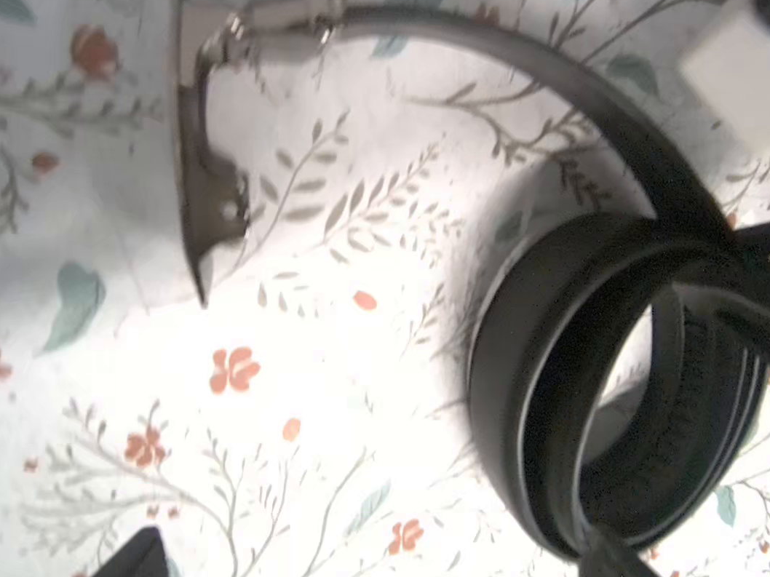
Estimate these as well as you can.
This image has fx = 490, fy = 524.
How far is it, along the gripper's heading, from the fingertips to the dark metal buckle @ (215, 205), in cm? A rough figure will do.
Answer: About 7 cm.
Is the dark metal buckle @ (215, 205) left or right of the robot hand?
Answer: My answer: left.
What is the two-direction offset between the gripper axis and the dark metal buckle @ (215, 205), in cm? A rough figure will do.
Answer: Move 4 cm to the left and 4 cm up.
